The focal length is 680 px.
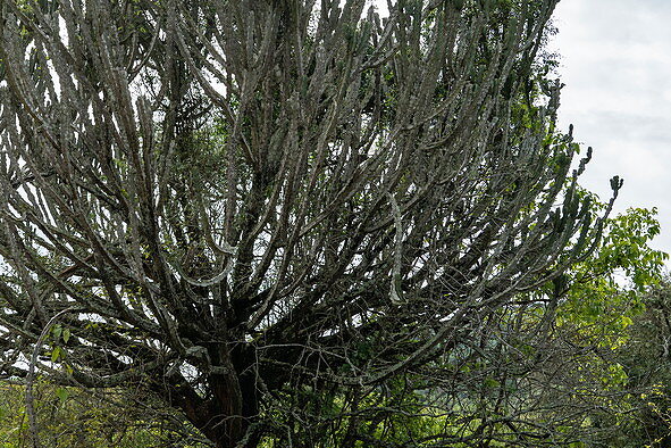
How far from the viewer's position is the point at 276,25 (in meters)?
4.96

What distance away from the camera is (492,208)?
6943 millimetres

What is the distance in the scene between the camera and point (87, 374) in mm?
5649

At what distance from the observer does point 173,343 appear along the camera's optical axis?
5364mm

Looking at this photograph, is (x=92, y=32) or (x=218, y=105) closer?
(x=92, y=32)

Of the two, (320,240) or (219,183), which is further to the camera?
(219,183)

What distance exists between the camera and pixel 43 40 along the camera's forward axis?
15.5 ft

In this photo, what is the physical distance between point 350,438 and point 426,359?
4.34 ft

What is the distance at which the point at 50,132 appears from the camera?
4340 millimetres

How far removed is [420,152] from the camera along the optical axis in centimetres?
544

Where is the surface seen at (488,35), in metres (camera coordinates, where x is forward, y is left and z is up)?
(7.49, -1.59, 2.00)

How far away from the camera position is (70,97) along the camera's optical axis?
4372mm

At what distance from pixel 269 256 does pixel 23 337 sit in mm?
1991

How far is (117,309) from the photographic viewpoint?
5.19m

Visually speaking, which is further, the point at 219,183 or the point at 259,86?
the point at 219,183

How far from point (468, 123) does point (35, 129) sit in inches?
132

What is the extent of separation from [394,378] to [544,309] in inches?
93.4

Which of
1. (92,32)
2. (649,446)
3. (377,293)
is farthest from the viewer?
(649,446)

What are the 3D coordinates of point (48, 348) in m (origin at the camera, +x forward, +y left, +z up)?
(4.15, 1.84, -0.80)

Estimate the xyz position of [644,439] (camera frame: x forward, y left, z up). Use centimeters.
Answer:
(1855, -750, -531)

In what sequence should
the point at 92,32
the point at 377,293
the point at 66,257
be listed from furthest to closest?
the point at 377,293 > the point at 66,257 > the point at 92,32

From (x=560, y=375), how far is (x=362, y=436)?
2481 mm

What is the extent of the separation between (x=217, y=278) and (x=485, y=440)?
11.4 feet
